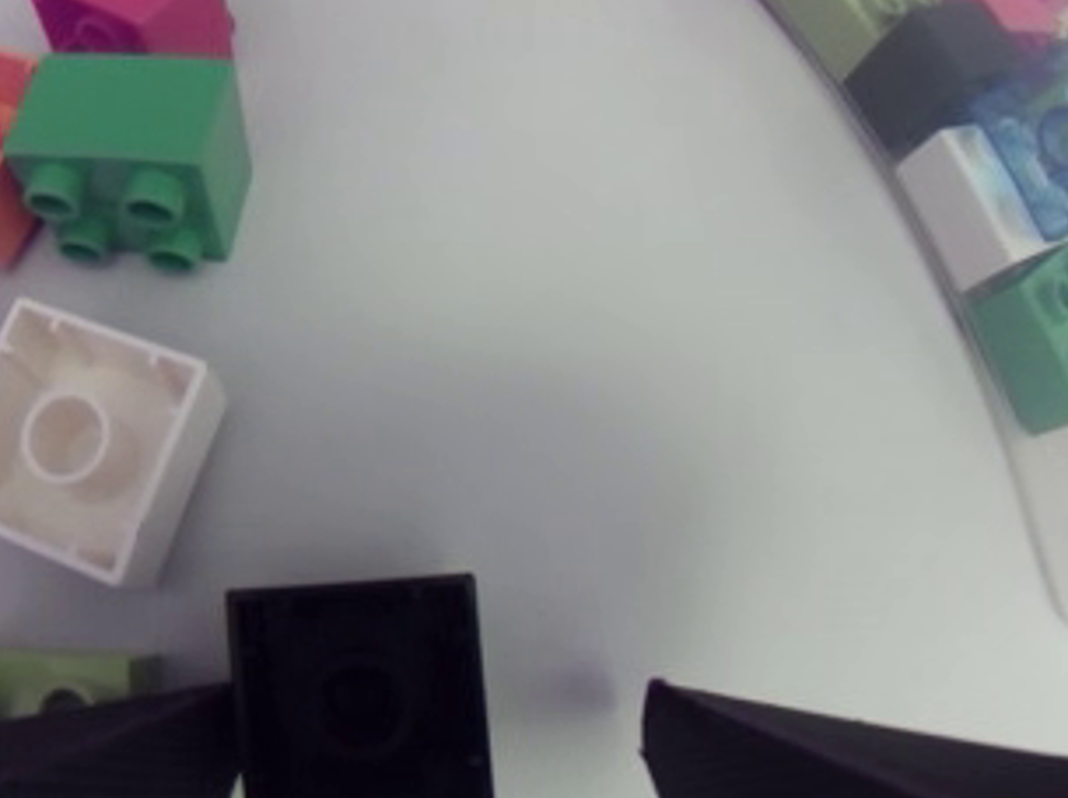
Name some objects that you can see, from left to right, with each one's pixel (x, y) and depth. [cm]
1. green toy block: [148, 155]; 9.5 cm
2. black toy block: [919, 82]; 12.3 cm
3. white toy block: [964, 197]; 12.7 cm

